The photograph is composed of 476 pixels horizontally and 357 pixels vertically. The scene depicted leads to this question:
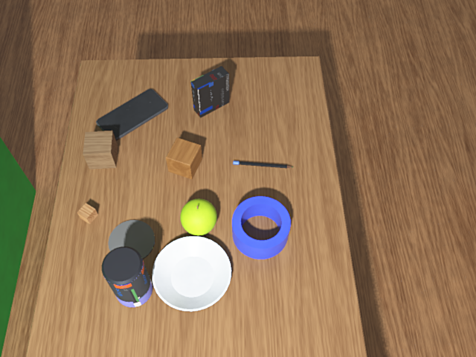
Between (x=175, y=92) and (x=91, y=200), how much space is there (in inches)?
12.66

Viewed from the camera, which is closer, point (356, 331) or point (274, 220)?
point (356, 331)

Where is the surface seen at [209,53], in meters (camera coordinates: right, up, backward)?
(-0.119, 0.519, -2.095)

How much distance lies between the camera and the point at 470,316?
59.81 inches

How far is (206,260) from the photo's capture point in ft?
3.071

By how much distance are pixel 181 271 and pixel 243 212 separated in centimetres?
15.8

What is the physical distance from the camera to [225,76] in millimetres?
1064

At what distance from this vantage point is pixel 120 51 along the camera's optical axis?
2.100 meters

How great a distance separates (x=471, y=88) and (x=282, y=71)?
45.45 inches

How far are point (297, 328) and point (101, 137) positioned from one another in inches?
20.97

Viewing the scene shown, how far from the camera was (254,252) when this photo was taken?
919 millimetres

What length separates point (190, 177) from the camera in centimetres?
102.8

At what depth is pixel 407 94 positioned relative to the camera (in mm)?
1982

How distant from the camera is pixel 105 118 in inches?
43.56

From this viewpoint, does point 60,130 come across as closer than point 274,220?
No

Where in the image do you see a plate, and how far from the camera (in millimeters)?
(191,274), 922 millimeters

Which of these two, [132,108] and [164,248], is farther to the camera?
[132,108]

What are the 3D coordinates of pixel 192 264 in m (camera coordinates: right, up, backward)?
(-0.085, -0.159, -0.932)
